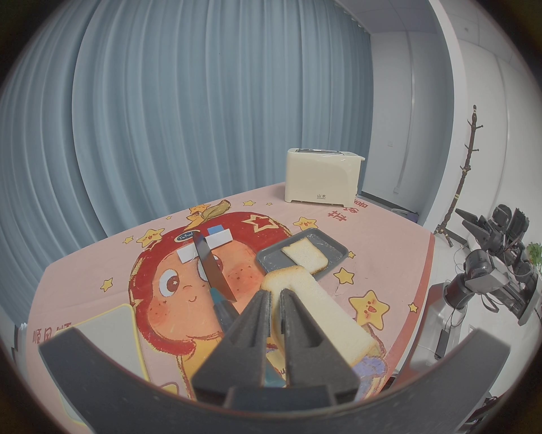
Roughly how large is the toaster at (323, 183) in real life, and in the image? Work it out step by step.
Actual size ≈ 16.0 cm
Edges: (322, 203), (326, 149)
Size in pixels = √((326 - 322)² + (203 - 149)²) = 54 px
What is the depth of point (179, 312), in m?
0.173
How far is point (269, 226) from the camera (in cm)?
36.3
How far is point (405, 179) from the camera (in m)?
1.721
